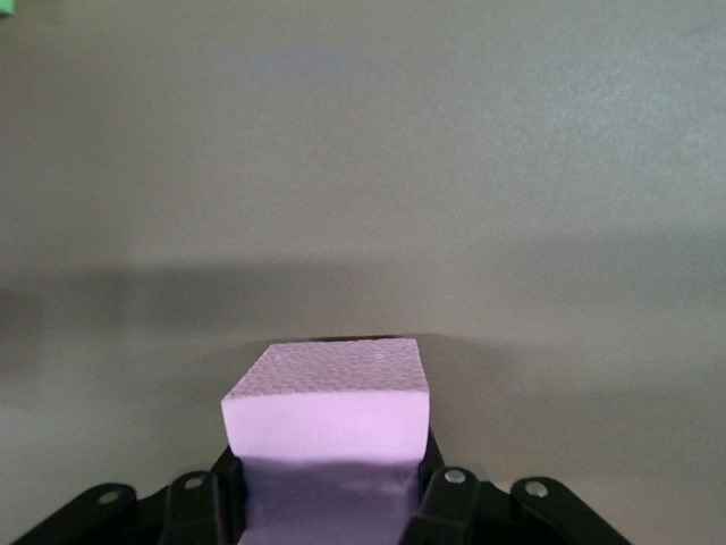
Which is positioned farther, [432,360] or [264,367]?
[432,360]

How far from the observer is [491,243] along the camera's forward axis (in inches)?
7.27

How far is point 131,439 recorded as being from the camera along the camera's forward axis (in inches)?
8.71

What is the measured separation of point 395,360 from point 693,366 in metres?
0.132

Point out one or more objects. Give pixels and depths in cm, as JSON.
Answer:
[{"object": "pink block", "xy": [327, 412], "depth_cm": 11.9}]

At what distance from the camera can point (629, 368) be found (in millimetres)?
185

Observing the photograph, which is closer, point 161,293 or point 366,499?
point 366,499

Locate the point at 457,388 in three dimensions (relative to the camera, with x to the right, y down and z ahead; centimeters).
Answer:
(4.1, 5.1, 19.6)

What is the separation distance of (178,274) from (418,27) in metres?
0.149

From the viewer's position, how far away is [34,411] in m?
0.225

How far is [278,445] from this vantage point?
0.396 feet

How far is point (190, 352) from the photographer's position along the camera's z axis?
209 mm

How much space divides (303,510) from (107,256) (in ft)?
0.505

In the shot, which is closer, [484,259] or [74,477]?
[484,259]

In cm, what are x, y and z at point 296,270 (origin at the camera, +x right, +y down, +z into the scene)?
(-3.1, -0.2, 19.7)

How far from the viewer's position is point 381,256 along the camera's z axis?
0.627 feet

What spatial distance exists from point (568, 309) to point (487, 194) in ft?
0.196

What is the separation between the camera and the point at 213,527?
3.54 inches
